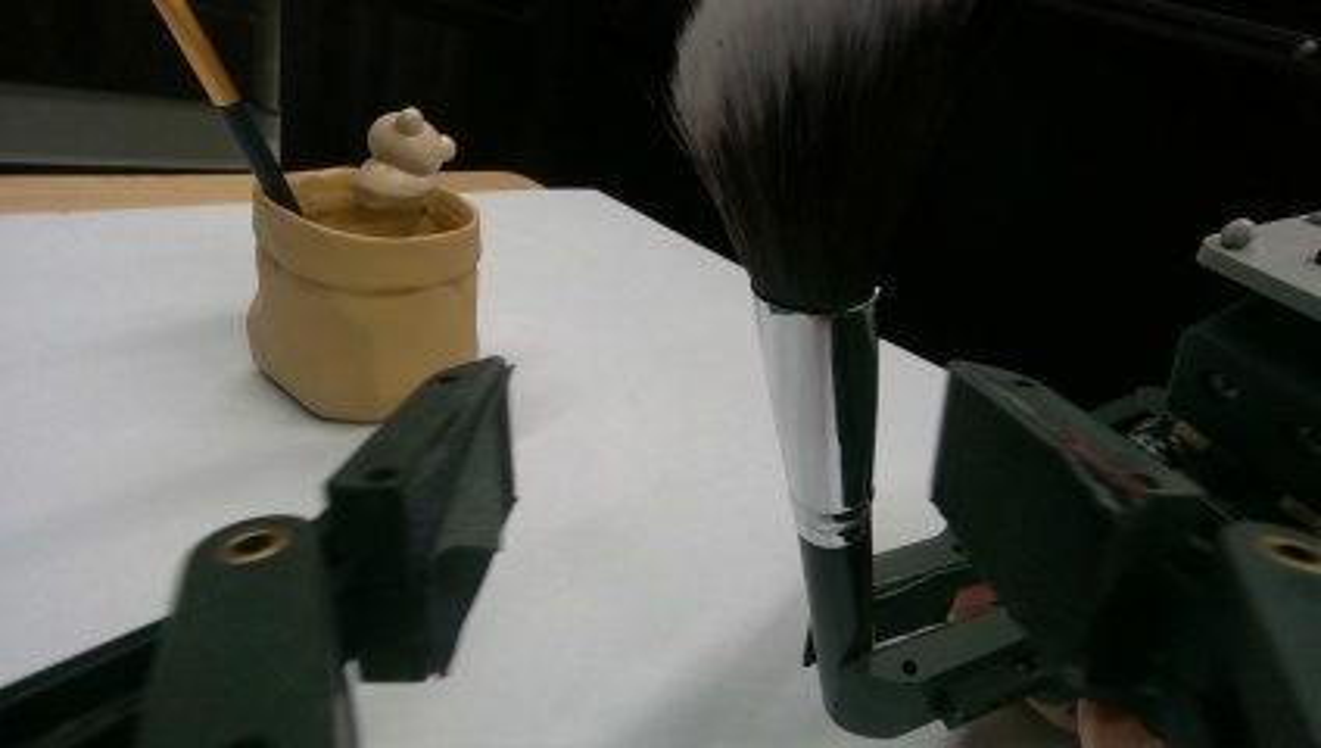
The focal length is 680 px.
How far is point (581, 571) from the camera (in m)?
0.229
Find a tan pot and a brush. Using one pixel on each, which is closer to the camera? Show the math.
Tan pot: at (366, 303), depth: about 22.9 cm
Brush: at (235, 104), depth: about 20.2 cm
Comparison: 20.2 < 22.9
Closer to the camera: brush
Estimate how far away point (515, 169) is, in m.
1.468
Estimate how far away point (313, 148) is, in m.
1.728
